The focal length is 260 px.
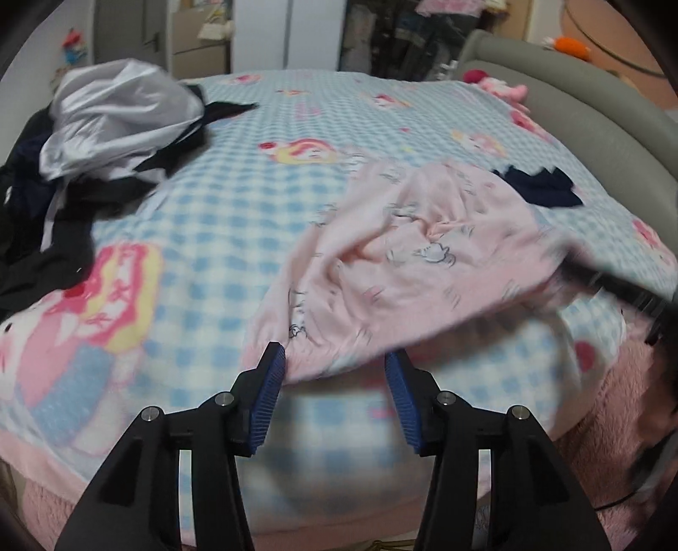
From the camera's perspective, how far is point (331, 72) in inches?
36.80

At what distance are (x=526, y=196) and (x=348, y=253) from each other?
0.403m

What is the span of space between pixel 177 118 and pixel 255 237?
24.9 cm

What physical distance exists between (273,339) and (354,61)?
2163 millimetres

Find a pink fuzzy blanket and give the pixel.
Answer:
(614,402)

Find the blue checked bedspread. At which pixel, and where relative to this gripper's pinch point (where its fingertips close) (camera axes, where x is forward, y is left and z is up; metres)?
(237,221), offset (0.102, 0.090, 0.093)

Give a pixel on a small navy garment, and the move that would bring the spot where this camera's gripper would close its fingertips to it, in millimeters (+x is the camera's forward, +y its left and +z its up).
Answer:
(538, 186), offset (255, -419, 230)

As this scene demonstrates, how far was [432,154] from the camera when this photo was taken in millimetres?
422

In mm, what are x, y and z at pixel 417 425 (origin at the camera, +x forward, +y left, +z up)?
(68, -26, -43)

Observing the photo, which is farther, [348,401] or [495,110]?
[495,110]

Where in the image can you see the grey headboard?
[593, 110]

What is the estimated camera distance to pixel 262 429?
7.6 cm

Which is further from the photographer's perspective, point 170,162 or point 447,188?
point 170,162

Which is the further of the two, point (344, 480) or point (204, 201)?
point (204, 201)

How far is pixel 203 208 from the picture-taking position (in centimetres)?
23.3

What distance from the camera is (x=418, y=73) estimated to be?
1.553m

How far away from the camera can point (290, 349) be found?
13.8 centimetres

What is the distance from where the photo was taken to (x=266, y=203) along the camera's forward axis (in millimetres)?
256

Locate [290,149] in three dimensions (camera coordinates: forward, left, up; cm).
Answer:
(35.8, 6.4, 20.1)

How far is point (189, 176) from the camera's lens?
270mm

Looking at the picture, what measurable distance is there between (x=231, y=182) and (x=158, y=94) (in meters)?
0.185
